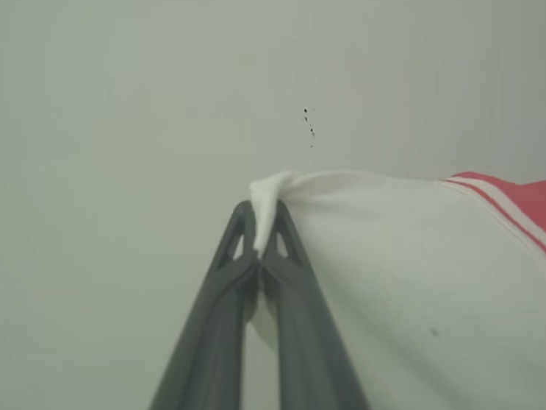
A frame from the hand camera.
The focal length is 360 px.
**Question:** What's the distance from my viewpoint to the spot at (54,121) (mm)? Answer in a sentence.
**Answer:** The estimated depth of the spot at (54,121) from the camera is 403 mm.

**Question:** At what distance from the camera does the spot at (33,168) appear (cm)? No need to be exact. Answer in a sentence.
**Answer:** The distance between the lens and the spot at (33,168) is 41 cm.

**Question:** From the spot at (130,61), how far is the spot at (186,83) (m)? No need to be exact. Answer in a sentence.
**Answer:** The real-world distance between the spot at (130,61) and the spot at (186,83) is approximately 0.07 m.

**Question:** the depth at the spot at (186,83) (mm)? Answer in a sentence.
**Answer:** In this image, the depth of the spot at (186,83) is roughly 430 mm.

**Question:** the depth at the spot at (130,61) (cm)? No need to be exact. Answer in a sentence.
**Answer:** The camera is separated from the spot at (130,61) by 41 cm.

